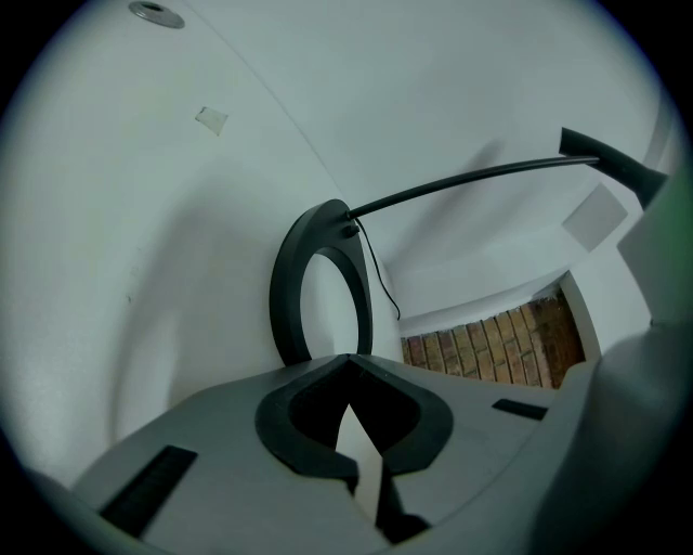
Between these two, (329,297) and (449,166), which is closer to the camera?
(329,297)

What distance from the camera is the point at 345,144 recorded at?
0.20 m

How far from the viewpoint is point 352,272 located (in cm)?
17.8

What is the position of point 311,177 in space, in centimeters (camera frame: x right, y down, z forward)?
(-4.0, -11.7, 17.5)

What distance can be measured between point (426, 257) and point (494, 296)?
8.84 inches

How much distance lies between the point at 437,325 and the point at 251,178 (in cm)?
61.6

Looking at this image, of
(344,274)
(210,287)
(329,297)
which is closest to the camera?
(210,287)

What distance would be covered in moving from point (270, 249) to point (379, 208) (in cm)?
12.3

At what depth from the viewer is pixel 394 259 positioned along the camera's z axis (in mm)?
431

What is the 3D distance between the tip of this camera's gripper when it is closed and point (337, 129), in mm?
269

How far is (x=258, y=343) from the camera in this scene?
2.71 inches

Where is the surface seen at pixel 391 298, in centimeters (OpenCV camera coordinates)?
(11.6, 5.9, 39.8)

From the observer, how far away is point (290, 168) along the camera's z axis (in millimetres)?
137

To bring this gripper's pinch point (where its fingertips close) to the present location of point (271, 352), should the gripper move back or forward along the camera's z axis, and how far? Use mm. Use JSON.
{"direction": "back", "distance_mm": 36}

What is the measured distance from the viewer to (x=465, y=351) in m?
0.45

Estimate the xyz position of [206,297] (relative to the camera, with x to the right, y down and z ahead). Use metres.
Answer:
(-0.054, 0.009, 0.053)

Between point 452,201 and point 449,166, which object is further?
point 452,201

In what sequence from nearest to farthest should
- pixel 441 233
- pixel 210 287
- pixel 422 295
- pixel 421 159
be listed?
pixel 210 287
pixel 421 159
pixel 441 233
pixel 422 295

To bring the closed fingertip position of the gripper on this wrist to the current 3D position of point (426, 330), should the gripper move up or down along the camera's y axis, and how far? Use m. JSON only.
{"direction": "down", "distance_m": 0.142}

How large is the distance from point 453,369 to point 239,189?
26.01 inches

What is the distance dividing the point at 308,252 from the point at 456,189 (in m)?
0.32

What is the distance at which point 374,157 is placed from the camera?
0.724ft

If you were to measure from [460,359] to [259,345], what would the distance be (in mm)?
618

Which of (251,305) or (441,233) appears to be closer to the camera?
(251,305)

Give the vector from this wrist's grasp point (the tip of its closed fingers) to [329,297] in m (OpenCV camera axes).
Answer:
(-0.021, -0.034, 0.032)

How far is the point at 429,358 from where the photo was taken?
0.49 meters

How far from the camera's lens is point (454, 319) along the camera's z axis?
0.47 m
